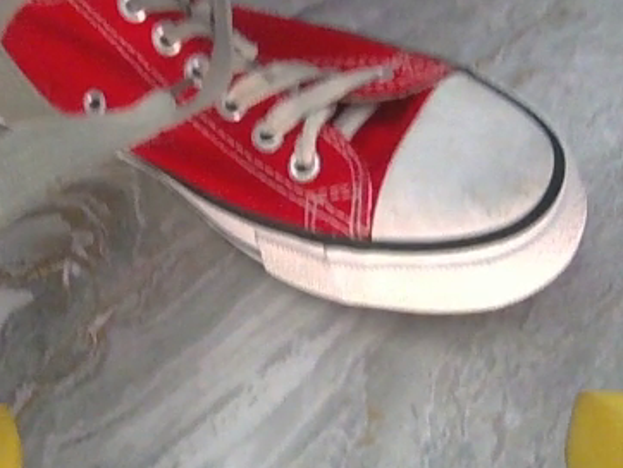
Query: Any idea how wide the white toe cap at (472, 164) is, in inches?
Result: 1.5
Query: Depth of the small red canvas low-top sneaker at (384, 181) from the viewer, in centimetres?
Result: 18.3
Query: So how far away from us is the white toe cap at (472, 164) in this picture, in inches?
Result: 7.2
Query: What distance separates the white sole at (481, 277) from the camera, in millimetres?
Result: 179
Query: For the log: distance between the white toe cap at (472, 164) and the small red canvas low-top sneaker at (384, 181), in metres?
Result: 0.024
